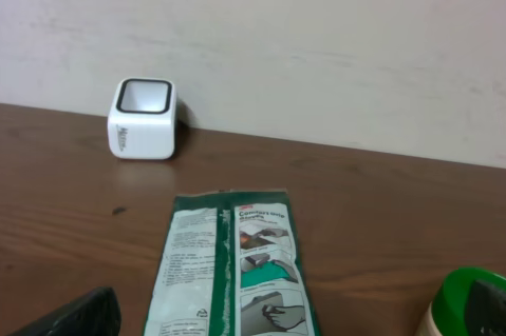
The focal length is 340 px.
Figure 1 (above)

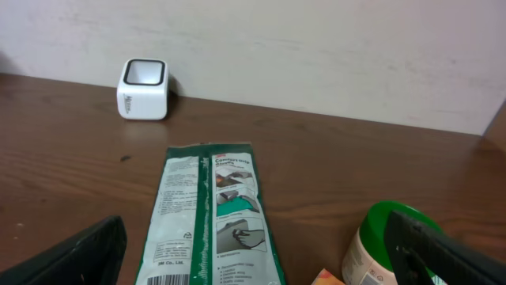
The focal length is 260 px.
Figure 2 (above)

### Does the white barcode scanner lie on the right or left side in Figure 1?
left

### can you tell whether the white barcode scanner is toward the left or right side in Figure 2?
left

